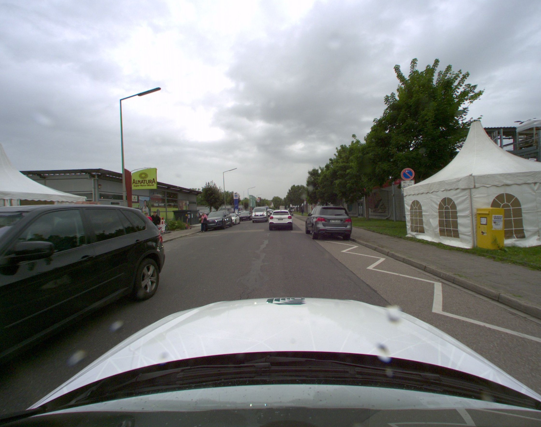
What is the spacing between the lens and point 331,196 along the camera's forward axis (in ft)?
116

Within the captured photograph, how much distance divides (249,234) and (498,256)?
1161cm

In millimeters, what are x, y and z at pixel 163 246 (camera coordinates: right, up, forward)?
(-2193, -666, 4952)

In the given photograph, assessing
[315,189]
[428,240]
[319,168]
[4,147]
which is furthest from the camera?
[315,189]

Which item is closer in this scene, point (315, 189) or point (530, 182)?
point (530, 182)

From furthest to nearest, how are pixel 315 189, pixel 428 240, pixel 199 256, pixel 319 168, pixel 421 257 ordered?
pixel 315 189
pixel 319 168
pixel 428 240
pixel 199 256
pixel 421 257

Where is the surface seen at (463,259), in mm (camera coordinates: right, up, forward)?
(5402, -1277, 6307)

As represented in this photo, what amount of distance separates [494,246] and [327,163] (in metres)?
27.7

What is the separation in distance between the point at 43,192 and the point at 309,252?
590 inches

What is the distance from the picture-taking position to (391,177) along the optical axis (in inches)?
549

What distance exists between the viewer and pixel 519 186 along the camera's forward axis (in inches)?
274

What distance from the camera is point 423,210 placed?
31.2 ft

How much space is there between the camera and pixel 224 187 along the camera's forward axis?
134ft

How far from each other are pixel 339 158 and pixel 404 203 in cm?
1445

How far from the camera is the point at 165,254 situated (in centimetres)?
506

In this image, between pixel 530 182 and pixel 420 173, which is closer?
pixel 530 182

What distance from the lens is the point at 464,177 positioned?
23.6 feet

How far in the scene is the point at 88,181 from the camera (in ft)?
62.7

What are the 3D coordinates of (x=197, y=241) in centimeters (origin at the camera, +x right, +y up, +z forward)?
(-389, -147, 1284)

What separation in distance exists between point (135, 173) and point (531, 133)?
82.0 feet

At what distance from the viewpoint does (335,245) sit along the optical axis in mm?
9942

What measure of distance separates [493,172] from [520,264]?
11.0 feet
